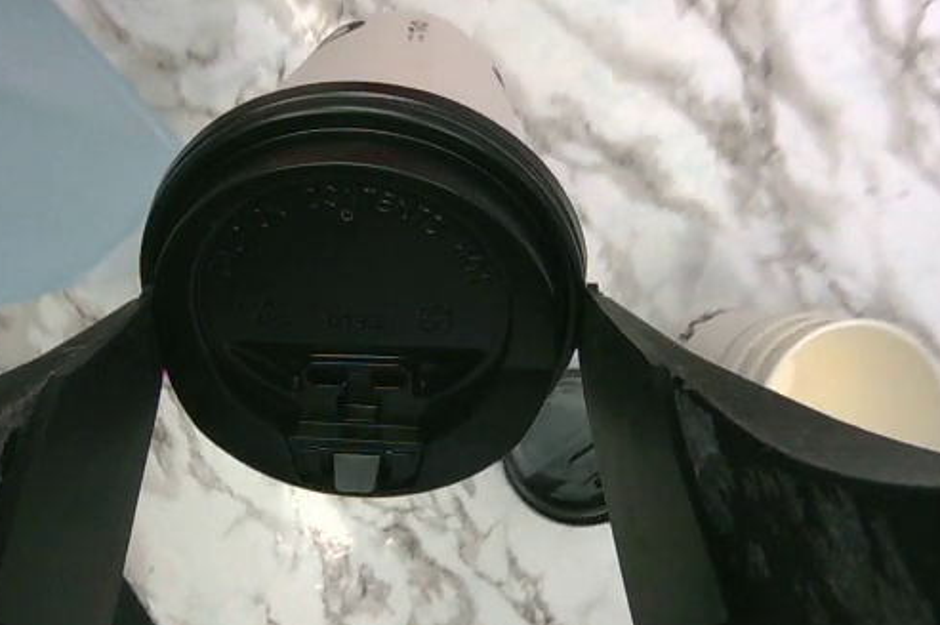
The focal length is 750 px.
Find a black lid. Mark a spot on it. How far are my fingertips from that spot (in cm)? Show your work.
Where the fingertips would meet: at (372, 314), depth ≈ 14.9 cm
Black lid: at (363, 260), depth ≈ 13.3 cm
Forward = object depth − fingertip depth = 13.3 − 14.9 = -1.6 cm
Right of the fingertips ≈ -0.1 cm
Down from the fingertips ≈ -1.2 cm
Straight-line distance = √(forward² + right² + down²) = √((-1.6)² + (-0.1)² + (-1.2)²) = 2.0 cm
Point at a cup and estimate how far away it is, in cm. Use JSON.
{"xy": [862, 372], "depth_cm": 34.5}
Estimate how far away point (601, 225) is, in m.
0.47
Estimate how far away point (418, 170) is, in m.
0.12
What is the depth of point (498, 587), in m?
0.46
